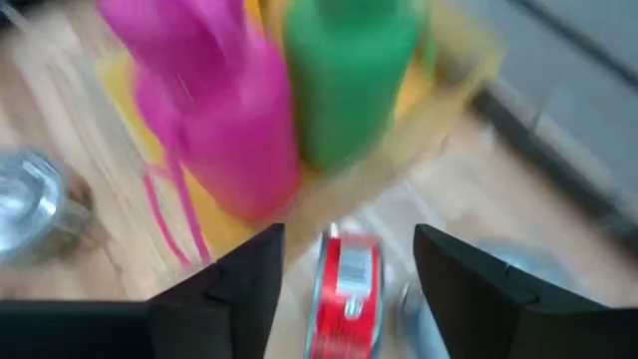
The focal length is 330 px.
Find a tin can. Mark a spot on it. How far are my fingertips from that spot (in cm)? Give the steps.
Where the fingertips would meet: at (350, 236), depth: about 10.9 cm
Tin can: at (45, 192), depth: about 22.9 cm
Ahead = object depth - fingertip depth = 22.9 - 10.9 = 12.0 cm
Right of the fingertips: about -20.5 cm
Down from the fingertips: about -1.0 cm
Total distance = sqrt(ahead^2 + right^2 + down^2) = sqrt(12.0^2 + (-20.5)^2 + (-1.0)^2) = 23.8 cm
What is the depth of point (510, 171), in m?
0.271
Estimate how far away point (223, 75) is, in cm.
12.8
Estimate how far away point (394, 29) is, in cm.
14.9
